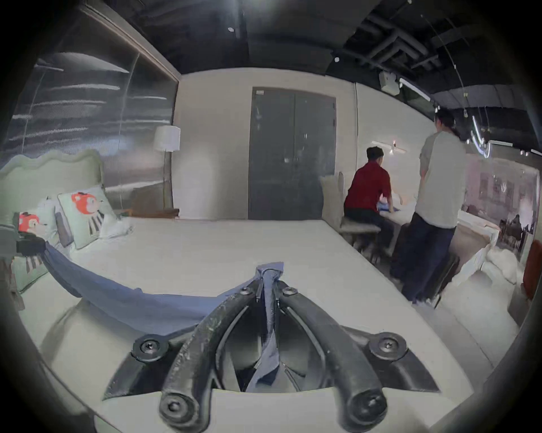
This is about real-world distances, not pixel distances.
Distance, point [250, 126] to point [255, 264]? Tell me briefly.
Roughly 234 cm in a straight line.
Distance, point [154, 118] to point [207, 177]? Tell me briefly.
Roughly 130 cm in a straight line.
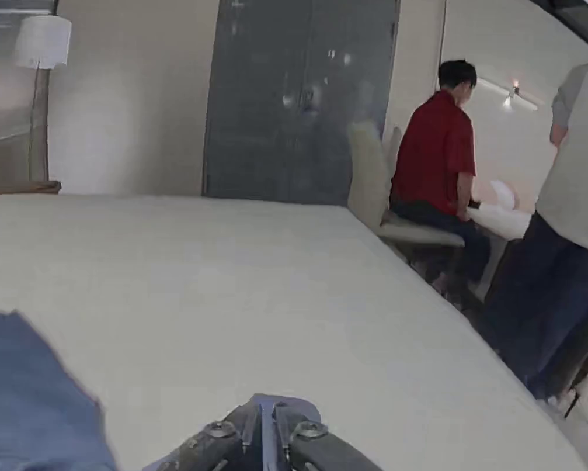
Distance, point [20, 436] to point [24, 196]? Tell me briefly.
Roughly 107 cm in a straight line.
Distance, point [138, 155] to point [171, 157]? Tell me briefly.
Roughly 26 cm in a straight line.
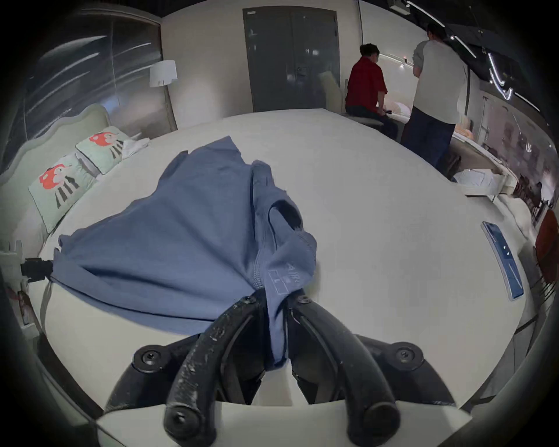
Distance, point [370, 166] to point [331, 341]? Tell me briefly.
Roughly 31 cm in a straight line.
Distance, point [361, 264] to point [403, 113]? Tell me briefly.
Roughly 295 cm in a straight line.
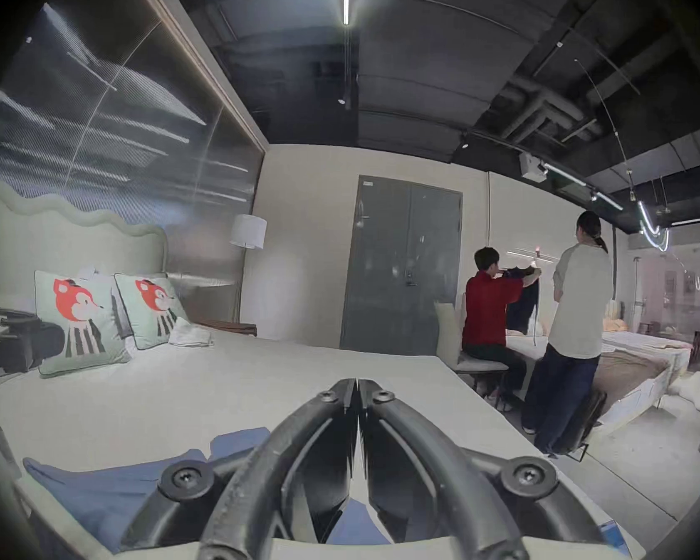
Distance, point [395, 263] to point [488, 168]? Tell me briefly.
Roughly 207 cm in a straight line.
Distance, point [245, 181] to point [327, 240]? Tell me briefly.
Roughly 130 cm in a straight line.
